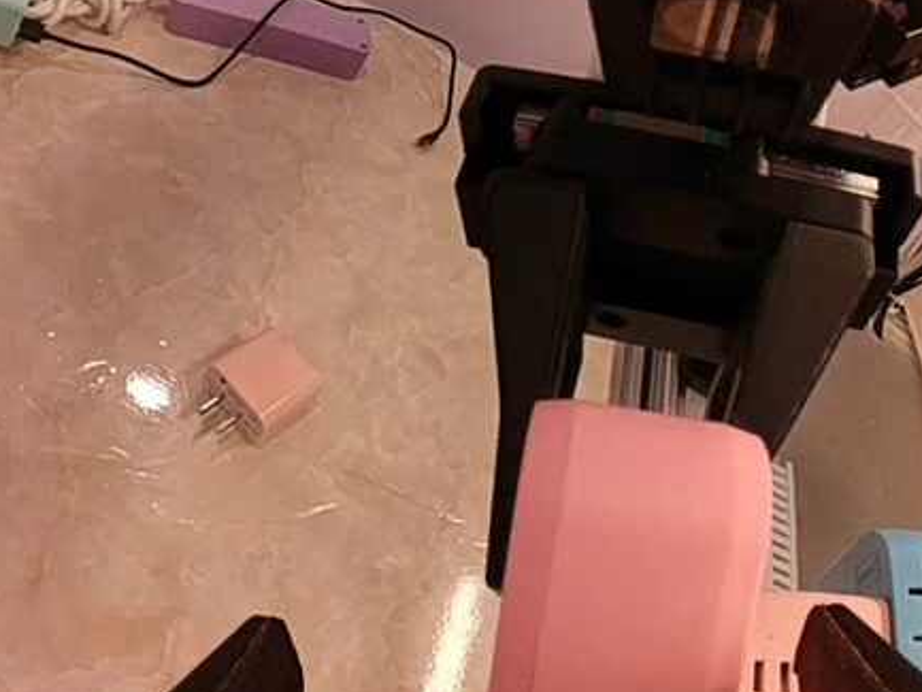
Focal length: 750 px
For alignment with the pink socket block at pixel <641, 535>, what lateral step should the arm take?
1.1 centimetres right
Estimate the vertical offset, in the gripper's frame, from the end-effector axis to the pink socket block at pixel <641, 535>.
2.3 centimetres up
